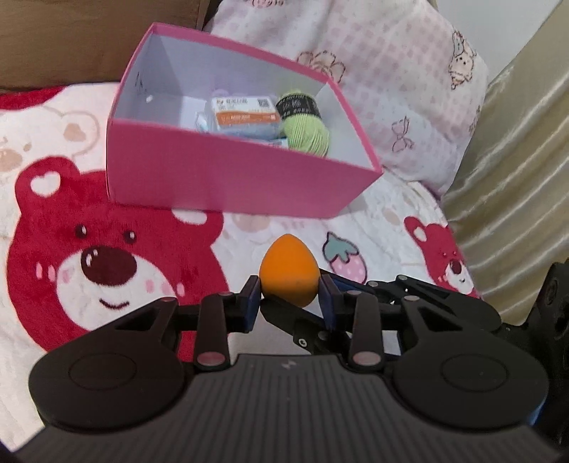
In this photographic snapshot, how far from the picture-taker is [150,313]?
8.2cm

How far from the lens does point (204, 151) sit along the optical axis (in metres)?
0.199

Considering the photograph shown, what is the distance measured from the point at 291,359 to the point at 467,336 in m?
0.053

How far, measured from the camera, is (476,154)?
0.743m

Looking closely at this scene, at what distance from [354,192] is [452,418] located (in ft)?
0.967

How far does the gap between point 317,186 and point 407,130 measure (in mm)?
319

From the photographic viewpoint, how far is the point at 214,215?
281 millimetres

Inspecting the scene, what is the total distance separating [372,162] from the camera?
309 mm

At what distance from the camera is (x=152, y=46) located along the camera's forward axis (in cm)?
25.8

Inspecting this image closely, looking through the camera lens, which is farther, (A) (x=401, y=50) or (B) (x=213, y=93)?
(A) (x=401, y=50)

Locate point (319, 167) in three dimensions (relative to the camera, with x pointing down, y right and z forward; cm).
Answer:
(-5.1, 3.1, 25.2)

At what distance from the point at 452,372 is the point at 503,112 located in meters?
1.006

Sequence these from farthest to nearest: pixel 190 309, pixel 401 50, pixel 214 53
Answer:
pixel 401 50
pixel 214 53
pixel 190 309

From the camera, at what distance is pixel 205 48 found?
0.290 metres

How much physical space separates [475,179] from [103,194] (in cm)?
102.2

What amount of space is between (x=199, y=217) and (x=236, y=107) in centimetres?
14.0

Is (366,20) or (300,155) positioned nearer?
(300,155)

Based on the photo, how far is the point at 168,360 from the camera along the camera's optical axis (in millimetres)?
56

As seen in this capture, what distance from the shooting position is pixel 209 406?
44 mm

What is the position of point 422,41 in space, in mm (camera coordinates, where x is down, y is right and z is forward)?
(-341, 259, 374)

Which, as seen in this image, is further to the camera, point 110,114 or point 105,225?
point 105,225

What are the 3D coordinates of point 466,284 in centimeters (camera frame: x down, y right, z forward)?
(13.5, 37.4, 44.9)

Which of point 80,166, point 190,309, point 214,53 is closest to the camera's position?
point 190,309
